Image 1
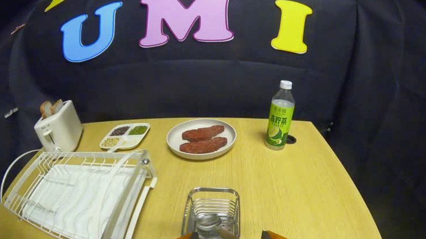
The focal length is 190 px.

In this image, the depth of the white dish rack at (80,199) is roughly 322 millimeters.
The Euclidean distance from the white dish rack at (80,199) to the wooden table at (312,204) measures 528 millimeters.
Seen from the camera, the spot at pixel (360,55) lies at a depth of 612 millimeters.
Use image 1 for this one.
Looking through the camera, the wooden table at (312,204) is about 308 millimeters away.
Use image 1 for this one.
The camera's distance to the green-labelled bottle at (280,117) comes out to 459 millimeters.
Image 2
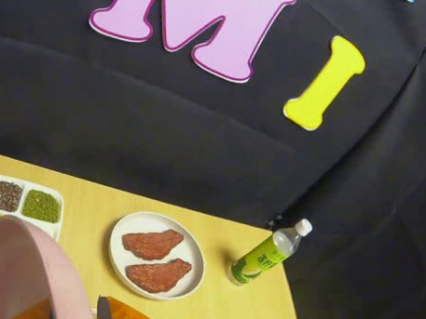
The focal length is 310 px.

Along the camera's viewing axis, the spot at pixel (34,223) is 414 millimeters out.
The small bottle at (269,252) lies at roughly 576 millimeters from the camera.
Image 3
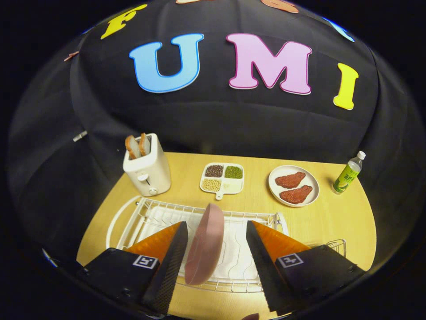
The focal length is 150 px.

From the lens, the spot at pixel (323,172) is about 508 millimeters away.
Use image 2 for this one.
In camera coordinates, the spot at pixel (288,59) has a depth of 660 millimeters.
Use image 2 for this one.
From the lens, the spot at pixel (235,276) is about 613 millimeters away.
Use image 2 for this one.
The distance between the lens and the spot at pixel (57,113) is 542 millimeters.
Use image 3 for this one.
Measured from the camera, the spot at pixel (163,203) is 382 millimeters away.
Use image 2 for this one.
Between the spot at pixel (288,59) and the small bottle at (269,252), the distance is 469 millimeters.
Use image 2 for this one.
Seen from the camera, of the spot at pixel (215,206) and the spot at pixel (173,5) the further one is the spot at pixel (215,206).
